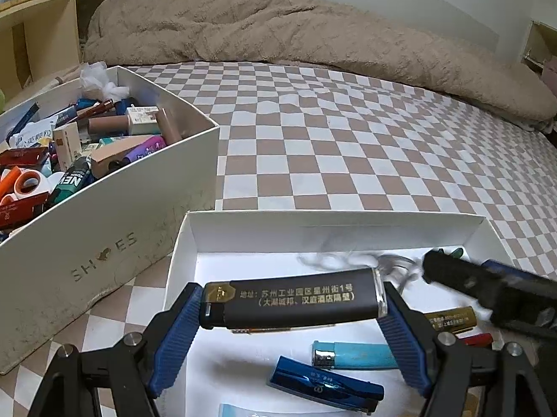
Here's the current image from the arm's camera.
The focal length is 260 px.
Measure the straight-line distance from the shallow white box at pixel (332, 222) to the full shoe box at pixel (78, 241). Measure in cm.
roughly 19.8 cm
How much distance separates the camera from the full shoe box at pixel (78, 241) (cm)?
The depth is 13.2 cm.
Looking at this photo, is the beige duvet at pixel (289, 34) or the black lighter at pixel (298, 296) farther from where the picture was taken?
It would be the beige duvet.
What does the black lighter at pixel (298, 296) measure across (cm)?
Probably around 2.2 cm.
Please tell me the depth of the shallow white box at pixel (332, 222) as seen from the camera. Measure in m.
Estimated at 0.218 m.
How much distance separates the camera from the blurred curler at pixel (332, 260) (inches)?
The depth is 9.3 in.
